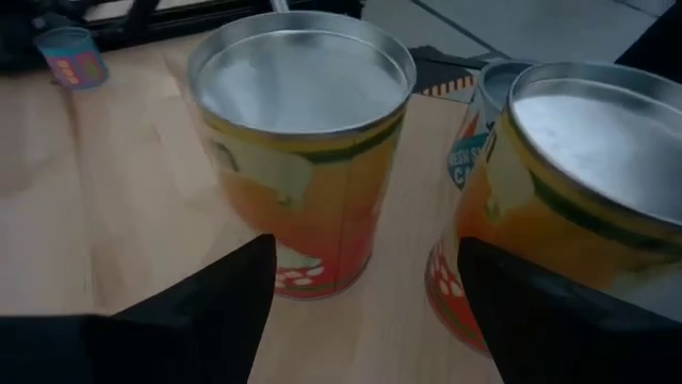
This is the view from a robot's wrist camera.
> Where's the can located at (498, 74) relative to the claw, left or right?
right
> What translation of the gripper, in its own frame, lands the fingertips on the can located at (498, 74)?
right by 3.1 in, up by 2.1 in and forward by 4.5 in
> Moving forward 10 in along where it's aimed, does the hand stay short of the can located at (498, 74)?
no
